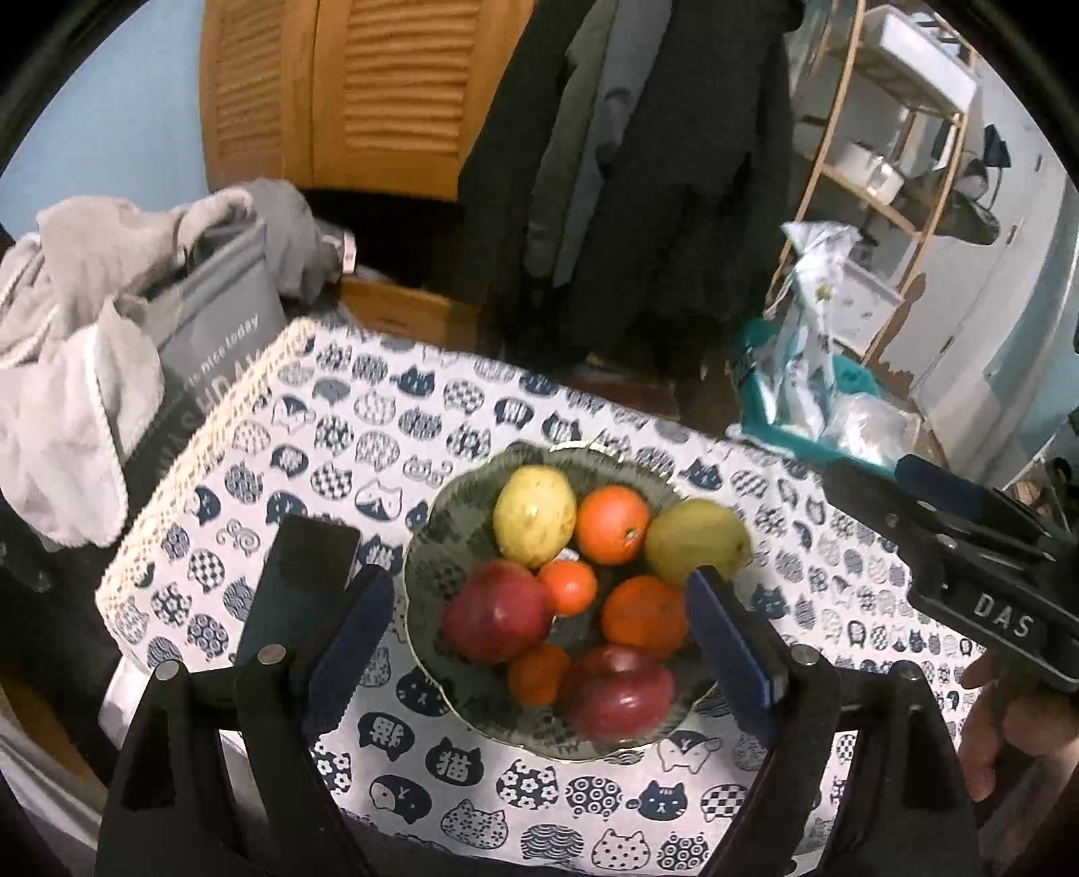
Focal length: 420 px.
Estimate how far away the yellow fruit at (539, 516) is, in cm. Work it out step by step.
Real size ≈ 6.1 cm
Endpoints: (496, 500), (573, 530)
Apparent size = √((573 - 496)² + (530 - 500)²) = 83 px
Distance from the camera = focal length · real size / apparent size = 420 · 6.1 / 83 = 30.9 cm
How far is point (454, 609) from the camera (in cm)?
24.6
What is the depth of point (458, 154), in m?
0.51
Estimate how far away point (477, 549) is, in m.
0.34
